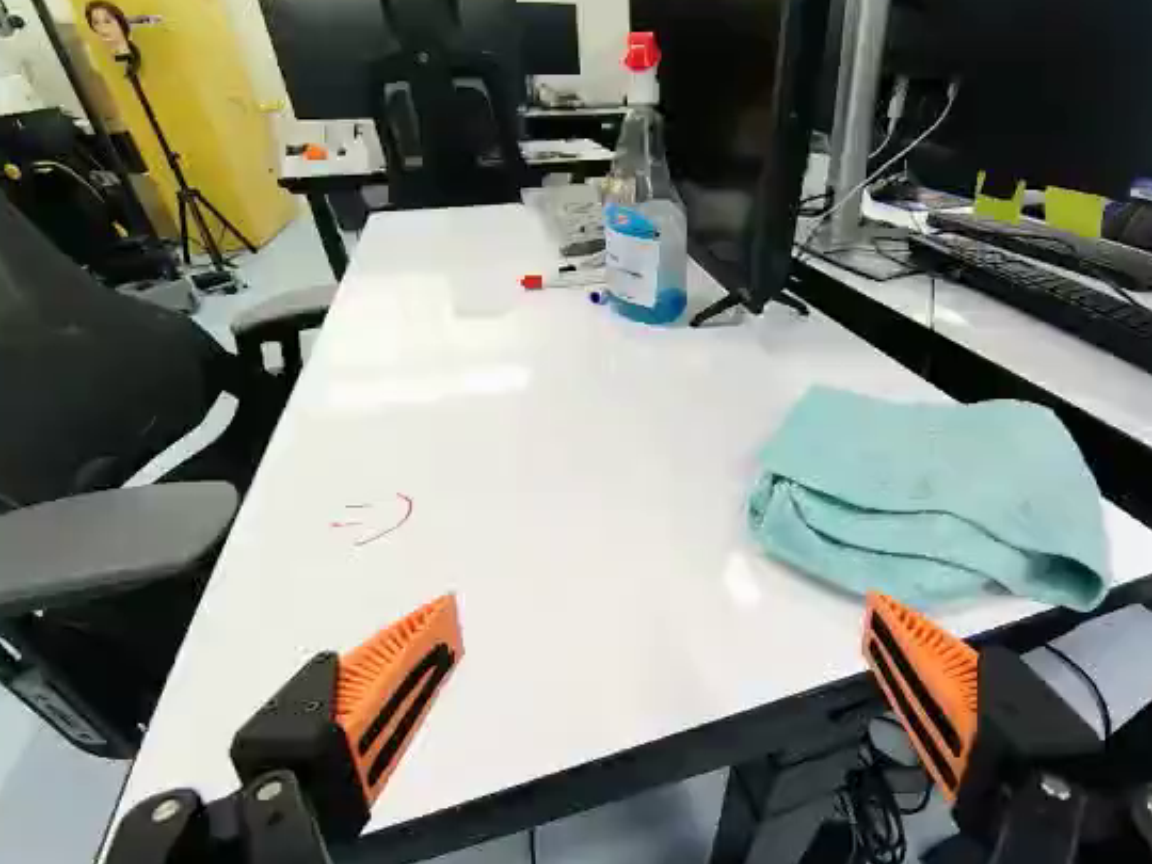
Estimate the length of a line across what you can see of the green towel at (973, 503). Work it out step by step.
Physical size ≈ 22.0 cm
Opposite edges: (752, 488), (1101, 513)
Size in pixels = √((1101 - 752)² + (513 - 488)²) = 350 px
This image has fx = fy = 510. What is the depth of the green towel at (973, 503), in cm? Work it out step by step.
Distance = focal length × physical size / size in pixels = 510 × 22.0 / 350 = 32.1 cm
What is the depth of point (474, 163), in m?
1.42
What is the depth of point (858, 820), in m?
0.87
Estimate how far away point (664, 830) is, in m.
0.85
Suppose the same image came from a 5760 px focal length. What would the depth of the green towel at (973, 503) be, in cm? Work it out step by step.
Distance = focal length × physical size / size in pixels = 5760 × 22.0 / 350 = 362.1 cm
